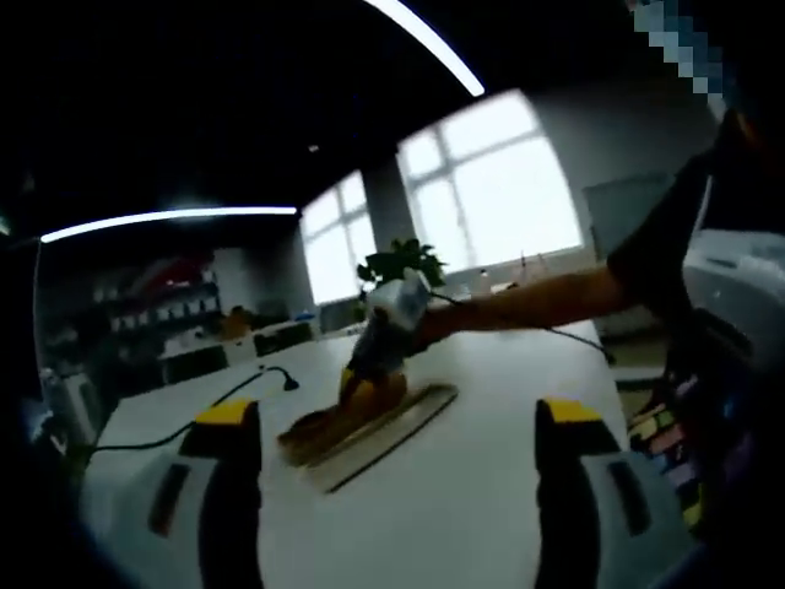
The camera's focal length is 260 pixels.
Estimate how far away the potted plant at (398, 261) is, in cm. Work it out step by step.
Actual size: about 33.0 cm
Edge pixels: (366, 261), (444, 263)
Size in the image = sqrt((444 - 366)^2 + (263 - 261)^2) = 78 px
Distance = focal length * actual size / size in the image = 260 * 33.0 / 78 = 110.0 cm
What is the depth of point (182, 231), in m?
3.47
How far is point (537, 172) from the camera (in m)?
1.96
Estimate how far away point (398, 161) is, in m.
2.90
